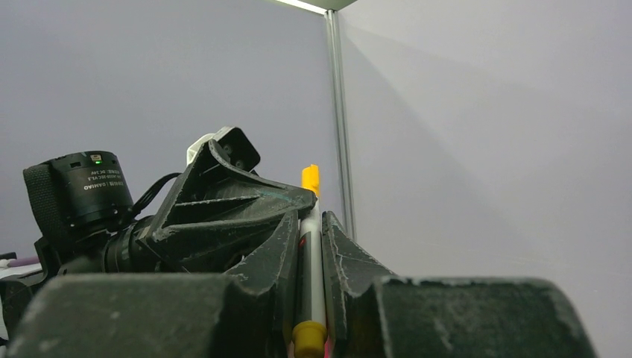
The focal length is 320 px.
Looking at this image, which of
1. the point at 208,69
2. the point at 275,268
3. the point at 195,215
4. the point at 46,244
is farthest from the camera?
the point at 208,69

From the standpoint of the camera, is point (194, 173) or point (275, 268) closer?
point (275, 268)

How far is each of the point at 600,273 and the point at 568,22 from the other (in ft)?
1.514

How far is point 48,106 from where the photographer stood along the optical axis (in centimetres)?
58.9

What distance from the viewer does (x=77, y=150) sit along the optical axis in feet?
2.007

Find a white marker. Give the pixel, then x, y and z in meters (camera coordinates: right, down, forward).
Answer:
(311,261), at (-0.001, 0.027, 0.107)

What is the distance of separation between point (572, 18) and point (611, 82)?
0.136 metres

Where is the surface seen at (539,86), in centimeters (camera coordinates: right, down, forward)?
(44.2, -18.3, 62.6)

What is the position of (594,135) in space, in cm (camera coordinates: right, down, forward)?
(50.1, -8.0, 57.2)

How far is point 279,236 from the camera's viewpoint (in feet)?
0.355

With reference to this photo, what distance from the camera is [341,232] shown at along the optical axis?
114mm

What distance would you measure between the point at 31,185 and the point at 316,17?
37.67 inches

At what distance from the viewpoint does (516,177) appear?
674 millimetres

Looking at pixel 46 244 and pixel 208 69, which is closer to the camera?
pixel 46 244

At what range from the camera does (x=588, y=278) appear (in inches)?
23.55

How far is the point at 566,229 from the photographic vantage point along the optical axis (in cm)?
61.7

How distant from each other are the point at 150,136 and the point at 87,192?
1.665ft

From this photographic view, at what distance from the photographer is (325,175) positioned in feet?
3.253
